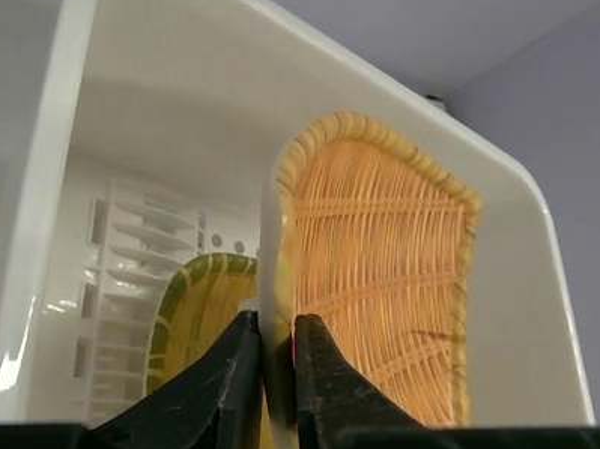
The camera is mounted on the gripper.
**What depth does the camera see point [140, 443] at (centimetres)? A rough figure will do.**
Depth: 7 centimetres.

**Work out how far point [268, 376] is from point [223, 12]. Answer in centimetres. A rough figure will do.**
About 20 centimetres apart.

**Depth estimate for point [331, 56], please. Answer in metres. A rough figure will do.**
It's 0.31 metres away.

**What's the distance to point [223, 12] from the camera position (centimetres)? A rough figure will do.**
28 centimetres.

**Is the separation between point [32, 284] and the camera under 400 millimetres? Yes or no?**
Yes.

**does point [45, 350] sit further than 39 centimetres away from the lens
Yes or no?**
No.

